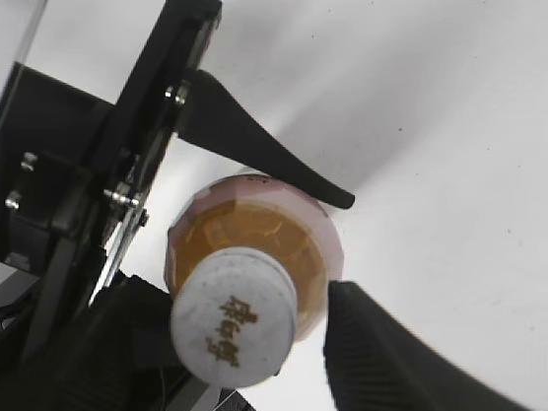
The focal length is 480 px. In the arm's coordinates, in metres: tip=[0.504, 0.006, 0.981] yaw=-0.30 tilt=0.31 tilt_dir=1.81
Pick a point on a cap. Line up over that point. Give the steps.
Cap: at (233, 330)
Going straight down, the gripper lands at: (230, 319)
Offset right in the picture ≈ 0.002 m
Offset up in the picture ≈ 0.002 m
Picture right, in the arm's axes = (cos(yaw), sin(yaw)) = (cos(-0.30), sin(-0.30)) = (0.955, -0.296)
Picture up, in the arm's axes = (-sin(yaw), cos(yaw)) = (0.296, 0.955)
Move = offset right · picture right + offset up · picture up = 0.002 · (0.955, -0.296) + 0.002 · (0.296, 0.955) = (0.003, 0.001) m
Target = tip + move = (0.504, 0.006) + (0.003, 0.001) = (0.507, 0.007) m
Length of the move = √(0.003² + 0.001²) = 0.003 m
Already lined up (within 0.02 m)? 0.003 < 0.02, so yes
